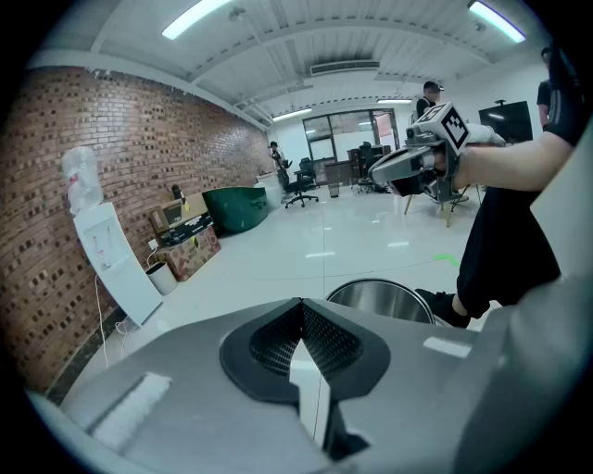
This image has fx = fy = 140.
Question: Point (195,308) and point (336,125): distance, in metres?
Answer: 5.760 metres

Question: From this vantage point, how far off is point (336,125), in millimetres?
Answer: 4083 millimetres

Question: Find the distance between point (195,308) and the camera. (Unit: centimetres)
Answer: 70.8 centimetres

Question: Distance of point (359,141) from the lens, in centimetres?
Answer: 419.4 centimetres

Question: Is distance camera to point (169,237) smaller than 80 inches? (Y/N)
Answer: Y

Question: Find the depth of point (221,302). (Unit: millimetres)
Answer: 745 millimetres

